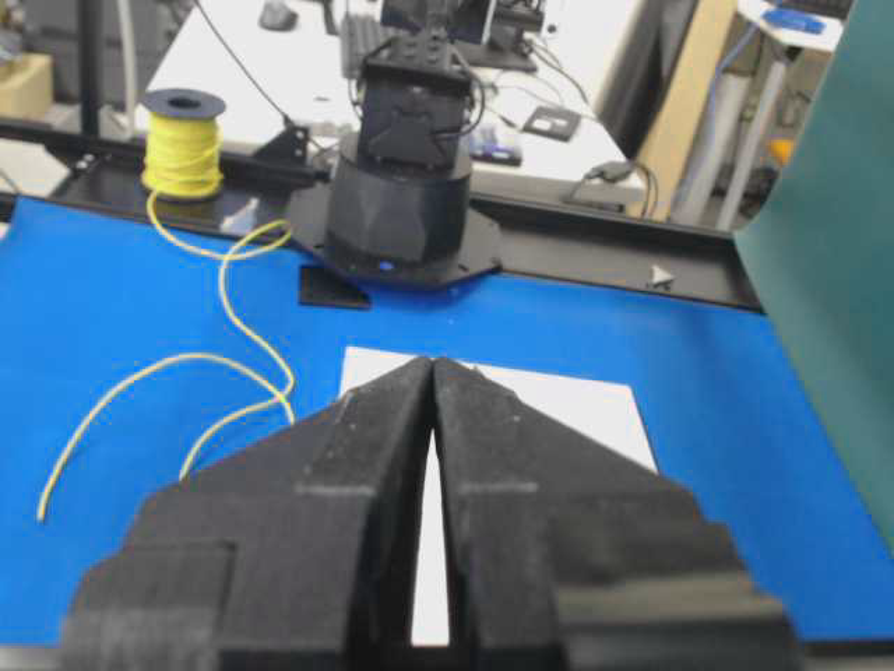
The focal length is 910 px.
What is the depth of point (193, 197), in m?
0.879
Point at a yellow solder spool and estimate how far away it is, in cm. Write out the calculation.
Pixel: (183, 140)
Edge pixels: (183, 88), (183, 201)
Apparent span = 201 - 88 = 113 px
True span ≈ 11.2 cm
Distance from the camera = focal length * true span / apparent span = 910 * 11.2 / 113 = 90.2 cm
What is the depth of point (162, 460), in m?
0.552
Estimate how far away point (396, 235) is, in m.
0.760
